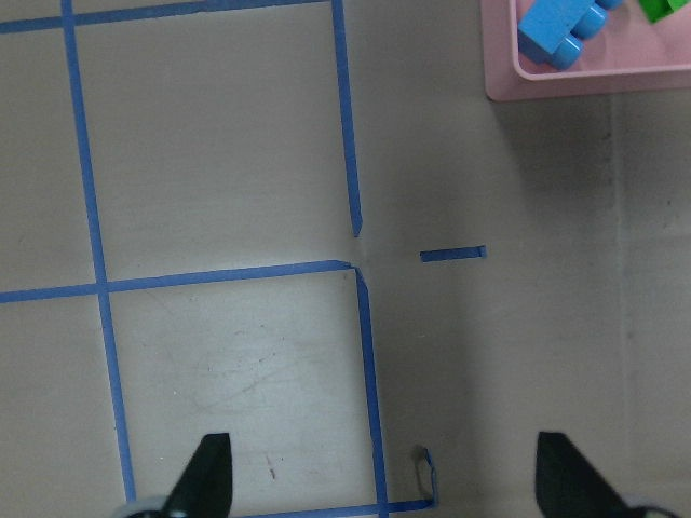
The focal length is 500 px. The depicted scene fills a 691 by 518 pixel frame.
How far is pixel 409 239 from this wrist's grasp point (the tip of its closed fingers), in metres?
0.312

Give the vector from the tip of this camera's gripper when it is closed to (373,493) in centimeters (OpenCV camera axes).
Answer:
(1.1, 16.5, 31.9)

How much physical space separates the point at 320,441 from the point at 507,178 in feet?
0.987

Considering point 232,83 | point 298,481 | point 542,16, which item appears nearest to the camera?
point 542,16

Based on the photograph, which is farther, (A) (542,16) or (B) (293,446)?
(B) (293,446)

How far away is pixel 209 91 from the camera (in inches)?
17.66

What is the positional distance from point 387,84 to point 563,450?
37.9 cm

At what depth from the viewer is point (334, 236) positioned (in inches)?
18.07

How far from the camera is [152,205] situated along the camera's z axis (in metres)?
0.457

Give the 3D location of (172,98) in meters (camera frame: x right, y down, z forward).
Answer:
(-0.158, -0.146, 0.449)

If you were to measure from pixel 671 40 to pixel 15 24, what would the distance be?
58.5 cm

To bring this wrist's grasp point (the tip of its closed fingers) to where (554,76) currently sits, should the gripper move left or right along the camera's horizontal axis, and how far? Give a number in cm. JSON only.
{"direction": "right", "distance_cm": 13.2}

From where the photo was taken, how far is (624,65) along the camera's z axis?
446 millimetres

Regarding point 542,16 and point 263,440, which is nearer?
point 542,16

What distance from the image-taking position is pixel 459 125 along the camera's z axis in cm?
45.1

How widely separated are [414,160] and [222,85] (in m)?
0.184

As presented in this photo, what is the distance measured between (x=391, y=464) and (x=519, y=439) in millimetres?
124

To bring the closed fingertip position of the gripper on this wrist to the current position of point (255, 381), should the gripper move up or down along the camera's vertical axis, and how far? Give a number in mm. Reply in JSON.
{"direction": "down", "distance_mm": 56}

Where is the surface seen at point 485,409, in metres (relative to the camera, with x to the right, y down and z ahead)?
(0.129, 0.140, 0.472)

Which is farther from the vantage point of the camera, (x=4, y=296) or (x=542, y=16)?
(x=4, y=296)

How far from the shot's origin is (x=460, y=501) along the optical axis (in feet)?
1.572

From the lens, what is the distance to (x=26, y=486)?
478mm

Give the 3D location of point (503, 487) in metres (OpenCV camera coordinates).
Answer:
(0.148, 0.216, 0.478)

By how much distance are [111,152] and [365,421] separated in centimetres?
34.0

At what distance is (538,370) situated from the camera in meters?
0.468

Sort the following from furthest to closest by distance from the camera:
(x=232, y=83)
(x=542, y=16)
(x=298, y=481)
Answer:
(x=298, y=481) → (x=232, y=83) → (x=542, y=16)

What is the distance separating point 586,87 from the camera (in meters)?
0.403
